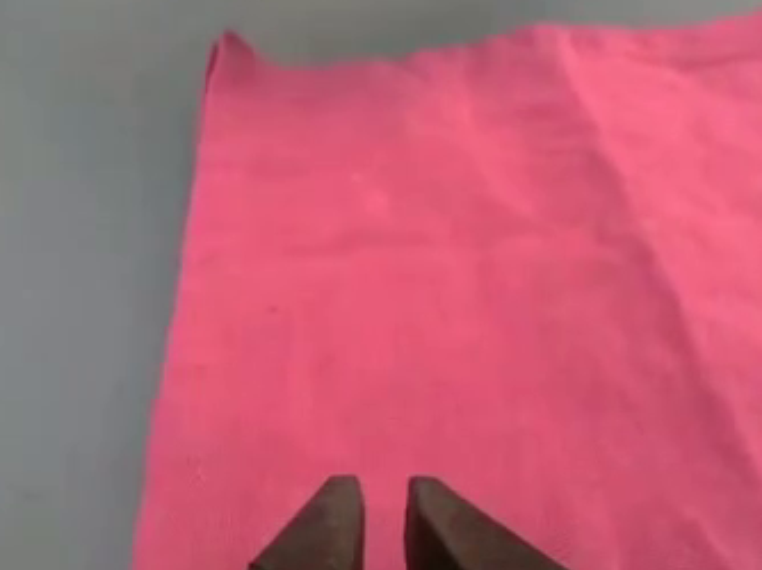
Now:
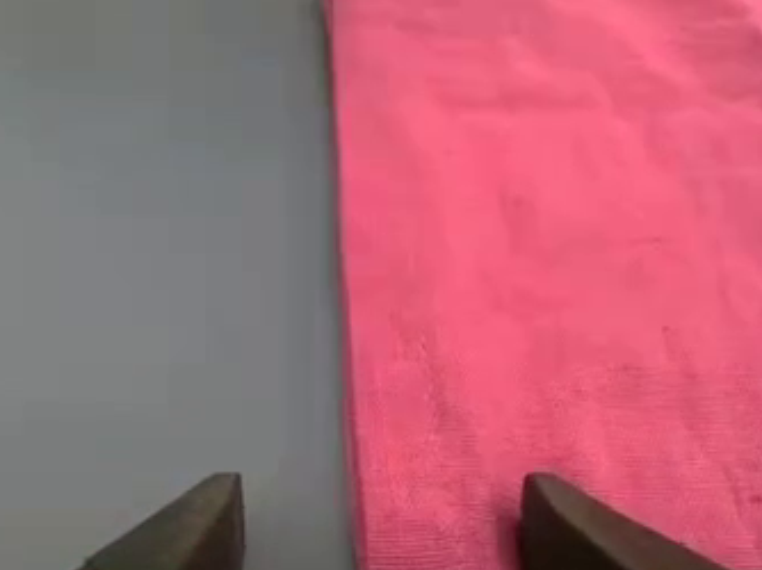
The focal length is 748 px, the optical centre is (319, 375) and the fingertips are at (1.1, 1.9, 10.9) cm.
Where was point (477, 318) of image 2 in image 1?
[271, 487]
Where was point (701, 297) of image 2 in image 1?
[491, 454]
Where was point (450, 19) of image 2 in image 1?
[308, 155]
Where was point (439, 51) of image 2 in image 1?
[289, 190]
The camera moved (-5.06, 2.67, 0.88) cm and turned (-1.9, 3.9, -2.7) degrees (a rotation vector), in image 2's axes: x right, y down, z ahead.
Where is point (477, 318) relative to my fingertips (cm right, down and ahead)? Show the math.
In image 1: (271, 487)
Lens distortion: small
Without the rotation = (271, 487) rotated by (1.9, -3.9, 2.7) degrees = (215, 459)
Parallax in x = 215 - 477 = -262 px
Pixels from centre = 215 - 319 = -104 px
Depth = (focal length * move right - pixels from centre * move ahead) / parallax = (748 * (-5.06) - (-104) * 0.88) / (-262) = (-3784.88 - (-91.52)) / (-262) = -3693.36 / (-262) = 14.1 cm
Right of the camera = (x - centre x) * depth / focal length = (477 - 319) * 14.1 / 748 = 3.0 cm
Down from the camera = (y - centre y) * depth / focal length = (318 - 375) * 14.1 / 748 = -1.1 cm
From the fingertips = (right, down, depth) - fingertips = (3.0, -1.1, 14.1) - (1.1, 1.9, 10.9) = (1.9, -3.0, 3.2) cm
If I closed now, would that point be between the fingertips? no
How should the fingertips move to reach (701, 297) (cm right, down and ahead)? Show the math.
In image 1: (491, 454)
Lens distortion: small
Without the rotation = (491, 454) rotated by (1.9, -3.9, 2.7) degrees = (434, 435)
Parallax in x = 434 - 701 = -267 px
Pixels from centre = 434 - 319 = 115 px
Depth = (focal length * move right - pixels from centre * move ahead) / parallax = (748 * (-5.06) - 115 * 0.88) / (-267) = (-3784.88 - 101.2) / (-267) = -3886.08 / (-267) = 14.6 cm
Right of the camera = (x - centre x) * depth / focal length = (701 - 319) * 14.6 / 748 = 7.5 cm
Down from the camera = (y - centre y) * depth / focal length = (297 - 375) * 14.6 / 748 = -1.5 cm
From the fingertips = (right, down, depth) - fingertips = (7.5, -1.5, 14.6) - (1.1, 1.9, 10.9) = (6.4, -3.4, 3.7) cm
If I closed now, would that point be between the fingertips? no
